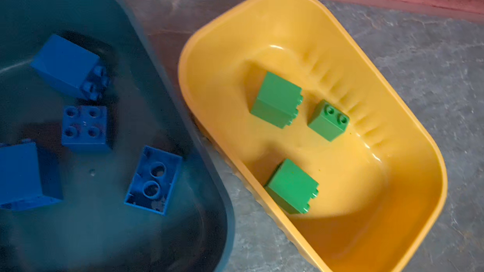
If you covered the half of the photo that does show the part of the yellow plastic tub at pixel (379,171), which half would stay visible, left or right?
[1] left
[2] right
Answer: [1]
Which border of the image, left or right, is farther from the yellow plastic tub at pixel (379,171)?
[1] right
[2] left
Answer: [2]
